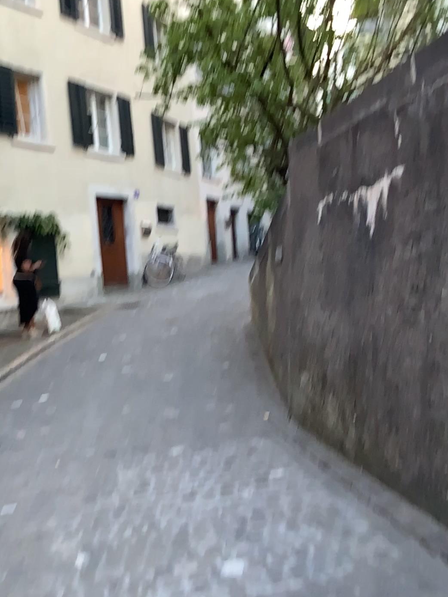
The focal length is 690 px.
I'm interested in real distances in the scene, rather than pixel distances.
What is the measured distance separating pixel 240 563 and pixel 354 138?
8.16ft

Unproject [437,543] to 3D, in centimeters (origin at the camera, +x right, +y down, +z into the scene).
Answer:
(95, 109, 316)

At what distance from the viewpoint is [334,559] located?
3182 millimetres

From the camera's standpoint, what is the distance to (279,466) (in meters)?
4.47

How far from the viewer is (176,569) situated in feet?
10.6

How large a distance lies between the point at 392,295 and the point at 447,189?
71 cm

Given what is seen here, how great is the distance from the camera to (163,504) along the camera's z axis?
13.2 feet

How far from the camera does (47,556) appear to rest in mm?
3484

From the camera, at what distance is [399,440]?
361 centimetres

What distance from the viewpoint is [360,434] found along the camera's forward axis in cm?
405

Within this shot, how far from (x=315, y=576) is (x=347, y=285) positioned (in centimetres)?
179

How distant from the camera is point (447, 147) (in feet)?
10.5

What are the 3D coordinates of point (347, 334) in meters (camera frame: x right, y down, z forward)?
(0.75, 0.22, 4.22)

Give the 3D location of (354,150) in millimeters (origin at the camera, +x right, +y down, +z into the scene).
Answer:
(788, -898, 4170)

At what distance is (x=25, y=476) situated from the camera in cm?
479
